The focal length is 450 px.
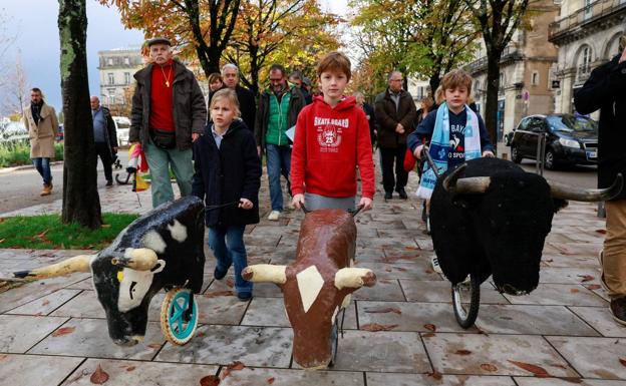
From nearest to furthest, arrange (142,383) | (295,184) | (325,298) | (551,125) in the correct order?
(325,298)
(142,383)
(295,184)
(551,125)

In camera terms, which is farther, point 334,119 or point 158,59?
point 158,59

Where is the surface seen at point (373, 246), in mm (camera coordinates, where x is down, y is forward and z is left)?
(711, 6070, -812)

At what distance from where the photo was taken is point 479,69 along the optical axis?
55719 millimetres

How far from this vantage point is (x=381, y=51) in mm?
25672

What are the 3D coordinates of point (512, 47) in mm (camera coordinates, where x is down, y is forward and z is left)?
(-15791, 49281, -21618)

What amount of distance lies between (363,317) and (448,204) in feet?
3.97

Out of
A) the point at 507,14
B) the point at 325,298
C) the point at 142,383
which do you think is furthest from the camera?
the point at 507,14

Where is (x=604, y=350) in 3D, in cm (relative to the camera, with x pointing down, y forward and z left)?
(112, 323, -207)

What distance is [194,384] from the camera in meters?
2.81

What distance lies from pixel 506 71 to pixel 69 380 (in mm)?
54981

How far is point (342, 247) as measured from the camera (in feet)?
8.91

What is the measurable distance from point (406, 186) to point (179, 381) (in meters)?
9.20

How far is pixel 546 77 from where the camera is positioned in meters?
46.9

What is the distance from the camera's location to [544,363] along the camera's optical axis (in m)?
3.05

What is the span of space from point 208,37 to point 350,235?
1460cm

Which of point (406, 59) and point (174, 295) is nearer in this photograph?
point (174, 295)

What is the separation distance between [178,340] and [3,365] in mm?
1168

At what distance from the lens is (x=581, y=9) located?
35.3 metres

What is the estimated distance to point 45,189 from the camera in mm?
11031

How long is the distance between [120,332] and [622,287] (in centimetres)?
383

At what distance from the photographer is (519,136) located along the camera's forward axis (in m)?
17.7

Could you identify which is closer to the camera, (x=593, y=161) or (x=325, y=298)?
(x=325, y=298)
